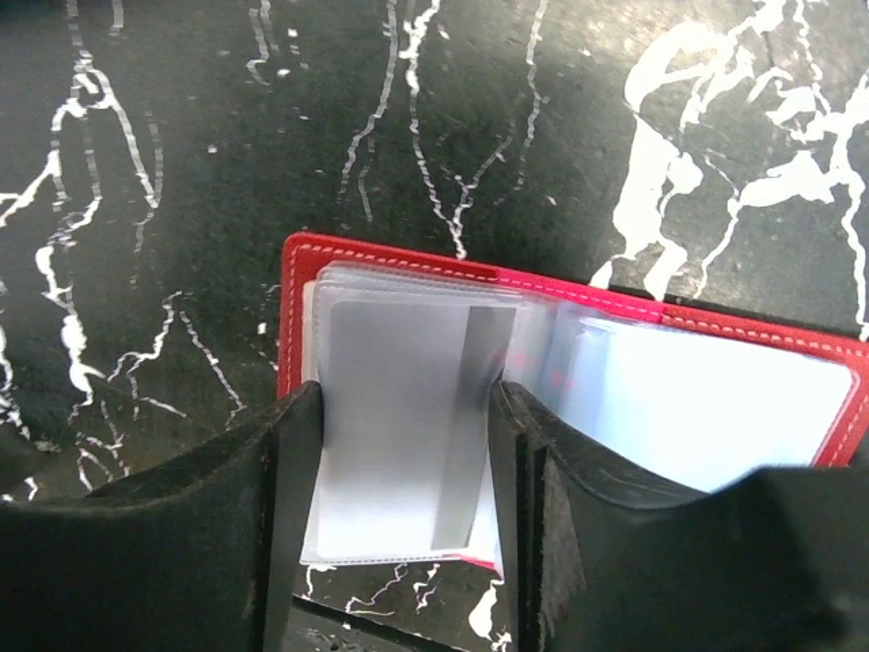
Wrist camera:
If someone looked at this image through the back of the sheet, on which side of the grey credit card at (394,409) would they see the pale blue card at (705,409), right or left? Left
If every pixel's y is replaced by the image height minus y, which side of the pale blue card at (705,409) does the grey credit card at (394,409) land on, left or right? Left
